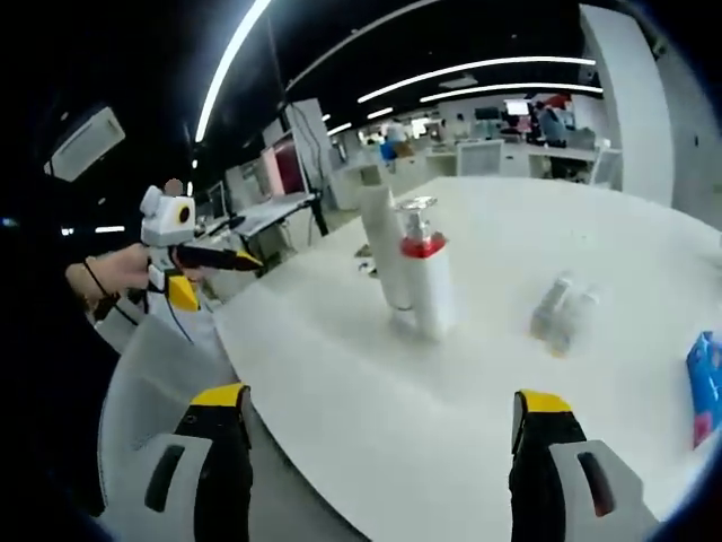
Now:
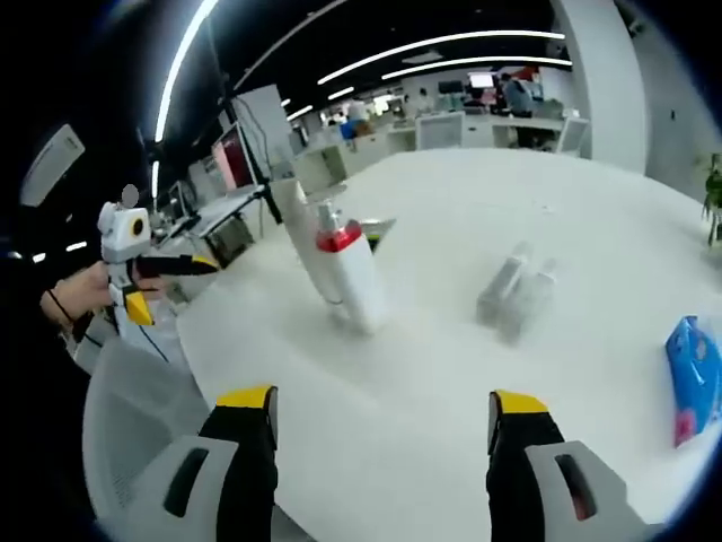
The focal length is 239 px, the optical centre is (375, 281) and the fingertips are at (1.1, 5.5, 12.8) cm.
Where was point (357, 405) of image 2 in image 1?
[420, 405]
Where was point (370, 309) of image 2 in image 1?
[442, 317]
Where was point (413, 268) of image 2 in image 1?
[471, 285]
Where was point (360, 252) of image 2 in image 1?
[440, 262]
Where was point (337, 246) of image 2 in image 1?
[424, 253]
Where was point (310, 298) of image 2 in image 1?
[372, 303]
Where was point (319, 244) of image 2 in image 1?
[405, 250]
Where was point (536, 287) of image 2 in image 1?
[582, 306]
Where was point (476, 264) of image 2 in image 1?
[527, 285]
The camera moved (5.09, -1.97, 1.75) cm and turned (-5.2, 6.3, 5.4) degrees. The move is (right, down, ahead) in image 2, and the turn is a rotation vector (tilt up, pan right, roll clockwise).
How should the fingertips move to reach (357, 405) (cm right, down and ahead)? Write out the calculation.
In image 1: (420, 405)
Lens distortion: too large to triangulate
Estimated depth ≈ 21.0 cm
Right of the camera ≈ -1.8 cm
Down from the camera ≈ 12.1 cm
Offset = (right, down, depth) − fingertips = (-1.8, 12.1, 21.0) − (1.1, 5.5, 12.8) = (-2.9, 6.6, 8.2) cm
Would the fingertips close on that exact spot? no
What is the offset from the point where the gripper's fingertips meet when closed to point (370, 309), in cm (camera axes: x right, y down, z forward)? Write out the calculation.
In image 1: (442, 317)
Lens distortion: small
With the camera's turn undone = (442, 317) rotated by (5.2, -6.3, -5.4) degrees = (416, 289)
Parallax in x = 416 − 370 = 46 px
Pixels from centre = 416 − 375 = 41 px
Depth = (focal length × move right − pixels from centre × move ahead) / parallax = (239 × 5.09 − 41 × 1.75) / 46 = (1216.51 − 71.75) / 46 = 1144.76 / 46 = 24.9 cm
Right of the camera = (x − centre x) × depth / focal length = (370 − 375) × 24.9 / 239 = -0.5 cm
Down from the camera = (y − centre y) × depth / focal length = (309 − 281) × 24.9 / 239 = 2.9 cm
Offset = (right, down, depth) − fingertips = (-0.5, 2.9, 24.9) − (1.1, 5.5, 12.8) = (-1.6, -2.6, 12.1) cm
Would the fingertips close on that exact spot? no
